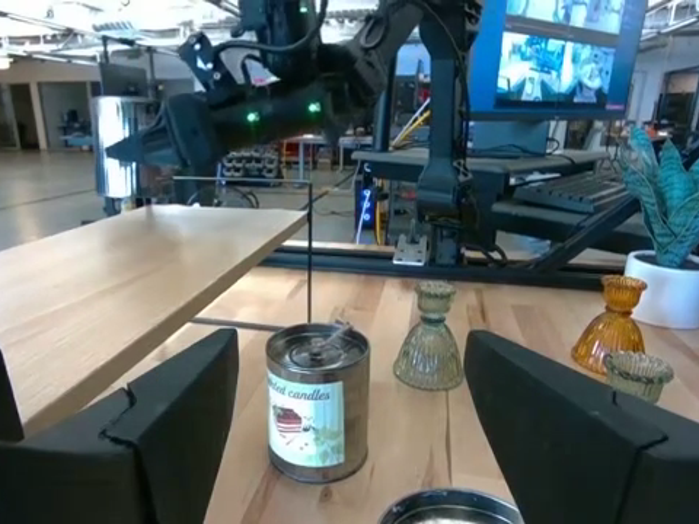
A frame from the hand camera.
(1) is the tagged tin seen at [318, 368] over 6 in wide
A: Yes
B: No
Solution: B
(2) Estimate the actual length of the tagged tin seen at [318, 368].
A: 4 in
B: 3 in
C: 6 in
Solution: A
(3) Which of the tagged tin seen at [318, 368] and the white pot is at the front, depth-wise?
A: the tagged tin
B: the white pot
Solution: A
(4) how far away is the white pot seen at [677, 299] from the tagged tin seen at [318, 368]
A: 20 in
B: 32 in
C: 12 in
D: 8 in
Solution: A
